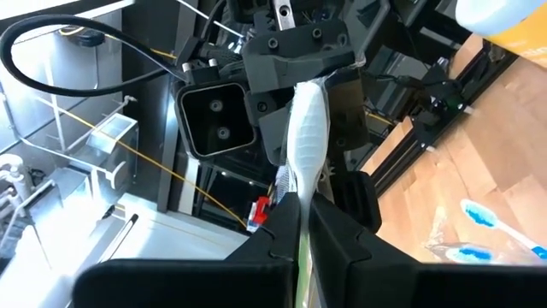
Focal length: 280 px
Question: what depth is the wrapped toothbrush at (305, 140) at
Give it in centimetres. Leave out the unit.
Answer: 10

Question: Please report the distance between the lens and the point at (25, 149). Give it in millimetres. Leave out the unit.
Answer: 2579

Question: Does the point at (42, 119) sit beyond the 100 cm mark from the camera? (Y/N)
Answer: Y

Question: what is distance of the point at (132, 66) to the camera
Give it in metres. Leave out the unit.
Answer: 3.47

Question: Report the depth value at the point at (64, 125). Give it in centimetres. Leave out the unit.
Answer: 292

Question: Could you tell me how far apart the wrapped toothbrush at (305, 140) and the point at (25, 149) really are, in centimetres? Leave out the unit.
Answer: 343

